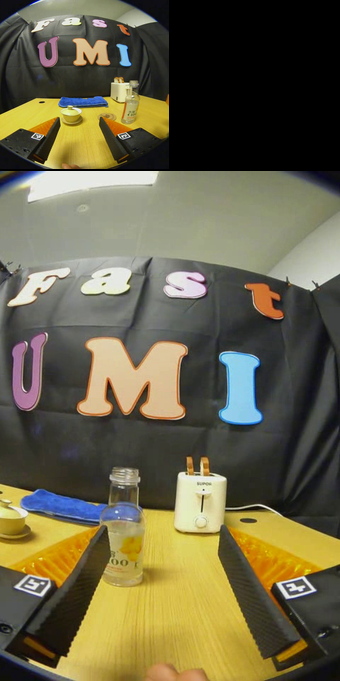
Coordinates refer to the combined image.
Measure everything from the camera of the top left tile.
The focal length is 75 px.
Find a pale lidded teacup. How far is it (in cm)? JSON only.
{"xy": [71, 114], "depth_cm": 25.0}
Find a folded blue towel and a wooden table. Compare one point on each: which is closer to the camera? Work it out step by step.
Folded blue towel: at (83, 101), depth ≈ 46.8 cm
Wooden table: at (28, 117), depth ≈ 28.1 cm
Comparison: 28.1 < 46.8
Closer: wooden table
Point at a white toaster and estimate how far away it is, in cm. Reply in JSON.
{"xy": [119, 91], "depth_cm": 47.1}
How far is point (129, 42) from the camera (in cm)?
58.7
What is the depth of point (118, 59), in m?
0.61
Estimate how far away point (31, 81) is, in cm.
62.3
